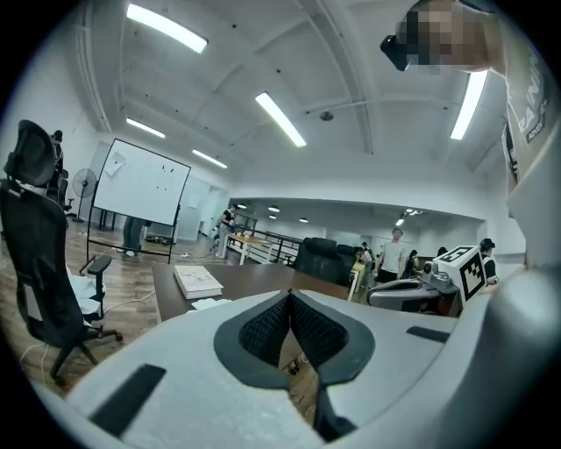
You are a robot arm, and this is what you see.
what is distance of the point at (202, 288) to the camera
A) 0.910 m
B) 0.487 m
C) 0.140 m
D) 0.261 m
B

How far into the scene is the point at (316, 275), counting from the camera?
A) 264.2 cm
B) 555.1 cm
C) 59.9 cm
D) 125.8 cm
D

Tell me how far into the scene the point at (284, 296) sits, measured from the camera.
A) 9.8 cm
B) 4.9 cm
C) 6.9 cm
A

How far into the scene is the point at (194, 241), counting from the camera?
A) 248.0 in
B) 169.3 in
B

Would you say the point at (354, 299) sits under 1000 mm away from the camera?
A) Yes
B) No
B

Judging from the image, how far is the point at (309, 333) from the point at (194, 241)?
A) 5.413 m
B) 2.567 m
A

